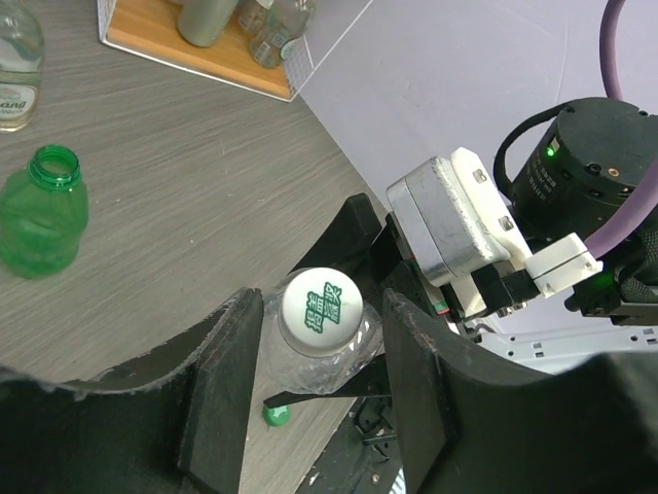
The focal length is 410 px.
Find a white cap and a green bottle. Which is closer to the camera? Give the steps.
White cap: at (316, 295), depth: about 13.6 cm
Green bottle: at (44, 205), depth: about 28.4 cm
Compare the depths: 13.6 < 28.4
Closer: white cap
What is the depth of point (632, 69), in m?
0.506
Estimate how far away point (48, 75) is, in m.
0.459
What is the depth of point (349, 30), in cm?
67.8
